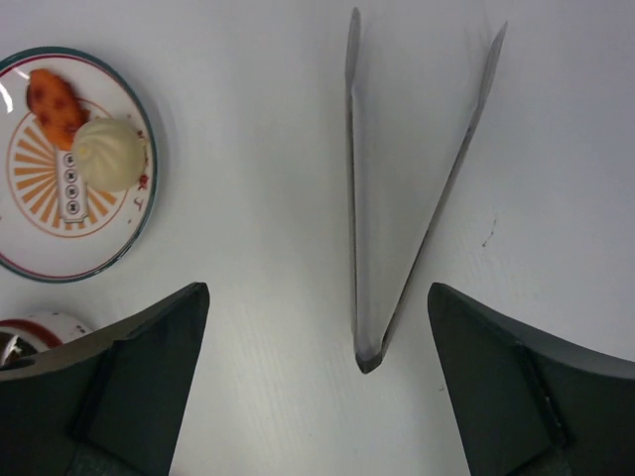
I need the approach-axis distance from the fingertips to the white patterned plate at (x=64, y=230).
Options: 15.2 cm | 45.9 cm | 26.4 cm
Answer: 15.2 cm
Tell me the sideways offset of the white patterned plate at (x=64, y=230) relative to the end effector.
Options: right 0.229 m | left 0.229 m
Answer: left 0.229 m
